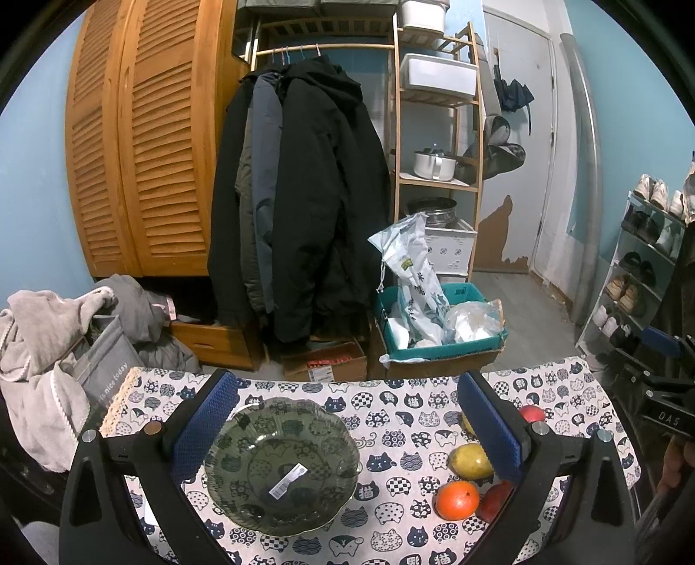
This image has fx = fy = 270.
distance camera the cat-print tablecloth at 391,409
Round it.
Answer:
44 centimetres
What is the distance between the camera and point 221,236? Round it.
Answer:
63 centimetres
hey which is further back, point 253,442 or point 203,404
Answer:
point 253,442
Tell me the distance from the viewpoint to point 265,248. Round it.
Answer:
62 centimetres
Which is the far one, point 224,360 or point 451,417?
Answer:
point 224,360
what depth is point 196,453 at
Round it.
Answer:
7 centimetres
